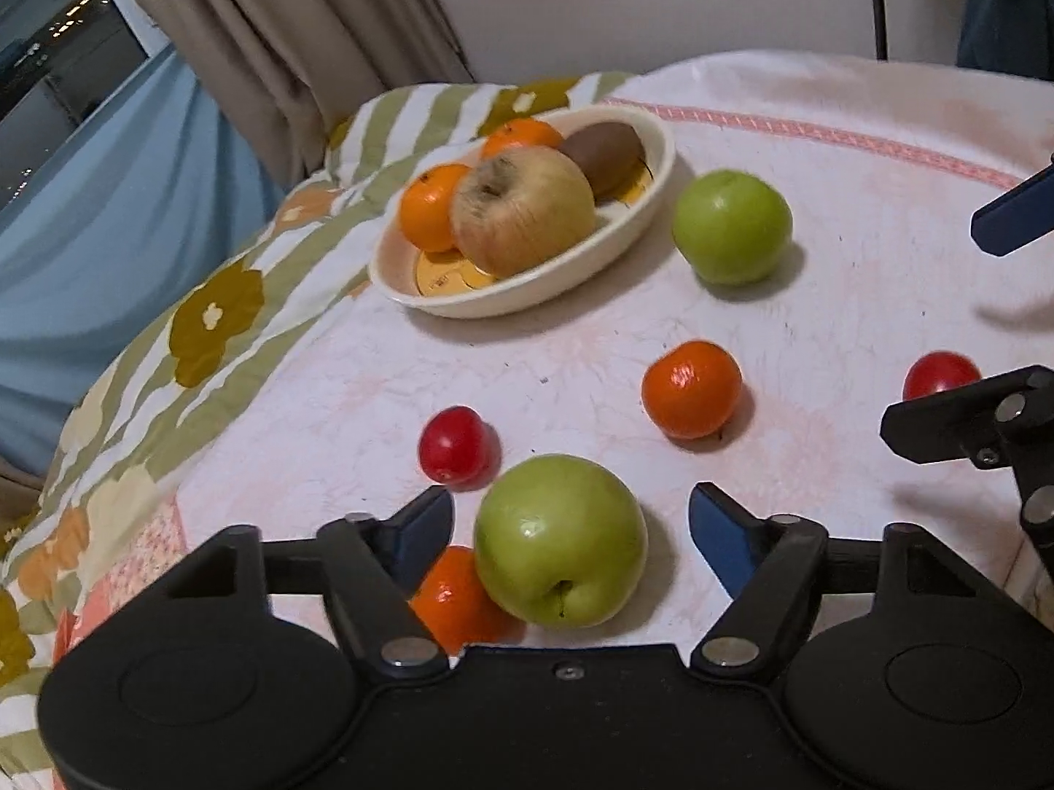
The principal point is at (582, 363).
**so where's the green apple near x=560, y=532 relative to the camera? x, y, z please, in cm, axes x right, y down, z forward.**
-0.3, 4.3, 14.2

